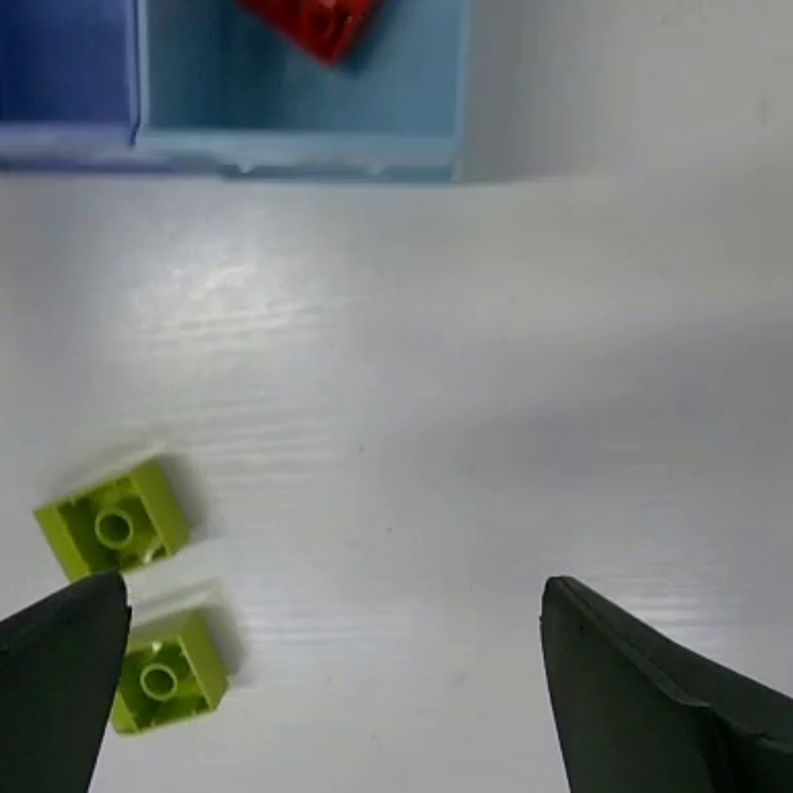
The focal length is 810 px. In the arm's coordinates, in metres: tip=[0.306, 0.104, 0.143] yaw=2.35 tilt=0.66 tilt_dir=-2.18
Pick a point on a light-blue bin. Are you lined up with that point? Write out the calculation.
Light-blue bin: pixel (305, 106)
Spot straight below the gripper: (397, 462)
Error right in the picture ≈ -0.028 m
Error up in the picture ≈ 0.109 m
Picture right, in the arm's axes = (cos(yaw), sin(yaw)) = (cos(2.35), sin(2.35)) = (-0.703, 0.711)
Picture up, in the arm's axes = (-sin(yaw), cos(yaw)) = (-0.711, -0.703)
Move = error right * picture right + error up * picture up = -0.028 * (-0.703, 0.711) + 0.109 * (-0.711, -0.703) = (-0.058, -0.097) m
Target = tip + move = (0.306, 0.104) + (-0.058, -0.097) = (0.248, 0.007) m
Length of the move = sqrt((-0.058)^2 + (-0.097)^2) = 0.113 m
Lined up (within 0.02 m)? 0.113 >= 0.02, so no
